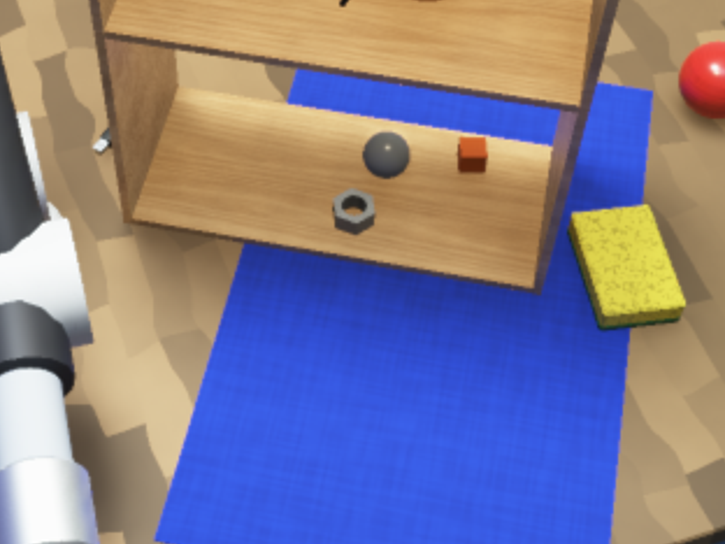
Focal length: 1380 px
- Find the real distance, not the image one, between the spot at pixel [535, 252] and the nut located at [354, 203]. Give it in cm. Number only.
= 15.3
- From this vantage point, how far off is the spot at pixel [166, 228] in cm? Number only.
= 113.0
- For this image, determine the depth of the nut located at [354, 203]. Give it in cm. Number only.
= 113.8
- Work out how far the spot at pixel [189, 82] is from the camera's viewpoint. Give it in cm. Number only.
= 122.9
- Determine the distance from the spot at pixel [298, 268] to the spot at pixel [189, 82]. Give it in cm. Number only.
= 22.8
- What's the range from the camera to the spot at pixel [535, 252] in cm? Number only.
= 112.5
- The spot at pixel [298, 268] — depth in cm? Number only.
= 111.4
- Estimate depth: the spot at pixel [379, 249]. Give it in cm. Number only.
= 111.9
